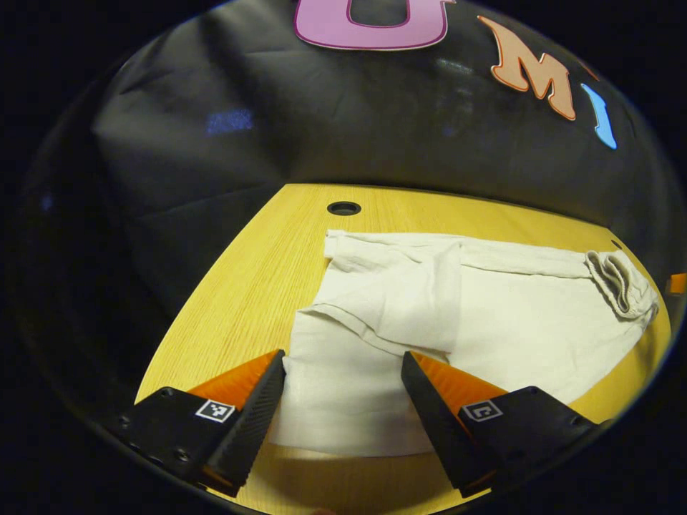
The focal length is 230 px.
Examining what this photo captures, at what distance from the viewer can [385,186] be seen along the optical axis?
1.444 feet

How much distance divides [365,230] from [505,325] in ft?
0.693

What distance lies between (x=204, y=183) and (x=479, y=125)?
0.549 meters

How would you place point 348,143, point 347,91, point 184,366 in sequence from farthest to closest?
point 348,143
point 347,91
point 184,366

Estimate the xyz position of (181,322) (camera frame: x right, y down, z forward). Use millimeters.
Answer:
(-142, 63, 156)

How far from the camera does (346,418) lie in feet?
0.329

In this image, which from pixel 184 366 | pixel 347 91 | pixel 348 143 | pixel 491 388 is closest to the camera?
pixel 491 388

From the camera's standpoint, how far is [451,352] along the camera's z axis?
0.137 m

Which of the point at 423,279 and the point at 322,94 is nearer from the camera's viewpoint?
the point at 423,279

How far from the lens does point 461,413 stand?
62 millimetres

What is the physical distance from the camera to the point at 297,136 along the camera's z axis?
14.15 inches

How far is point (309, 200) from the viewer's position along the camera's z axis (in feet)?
1.267

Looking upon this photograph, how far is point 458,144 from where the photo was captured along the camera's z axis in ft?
1.147

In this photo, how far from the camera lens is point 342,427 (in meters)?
0.095

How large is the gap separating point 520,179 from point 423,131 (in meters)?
0.269

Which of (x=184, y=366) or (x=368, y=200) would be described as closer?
(x=184, y=366)

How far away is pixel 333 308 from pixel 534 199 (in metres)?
0.587

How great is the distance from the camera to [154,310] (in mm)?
420

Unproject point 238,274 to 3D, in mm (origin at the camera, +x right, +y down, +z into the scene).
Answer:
(-108, 19, 218)

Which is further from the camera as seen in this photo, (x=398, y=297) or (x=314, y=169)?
(x=314, y=169)

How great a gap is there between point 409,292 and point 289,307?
0.334 feet

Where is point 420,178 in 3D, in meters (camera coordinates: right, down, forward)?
(0.152, -0.180, 0.414)

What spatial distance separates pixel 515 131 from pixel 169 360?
0.651 m
